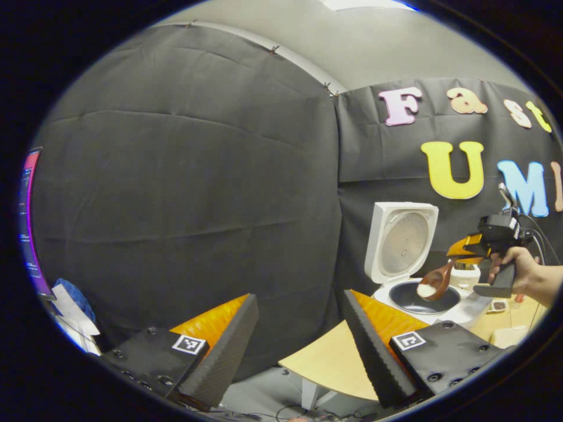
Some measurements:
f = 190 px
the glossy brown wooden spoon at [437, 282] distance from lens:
29 centimetres
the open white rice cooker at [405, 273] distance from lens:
46 centimetres
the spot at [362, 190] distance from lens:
99 centimetres
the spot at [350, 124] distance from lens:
106 centimetres
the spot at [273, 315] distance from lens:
77 centimetres
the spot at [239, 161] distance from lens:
66 centimetres
